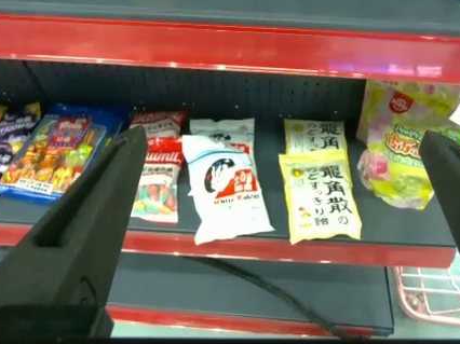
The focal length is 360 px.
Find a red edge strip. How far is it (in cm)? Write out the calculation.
Pixel: (185, 43)
Opposite edges: (259, 71), (261, 28)
Size in the image = √((261 − 259)² + (71 − 28)²) = 43 px
Actual size ≈ 3.6 cm
Distance = focal length × actual size / size in the image = 360 × 3.6 / 43 = 30.1 cm
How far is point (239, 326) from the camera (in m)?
0.893
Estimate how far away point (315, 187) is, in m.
0.640
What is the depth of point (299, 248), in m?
0.600
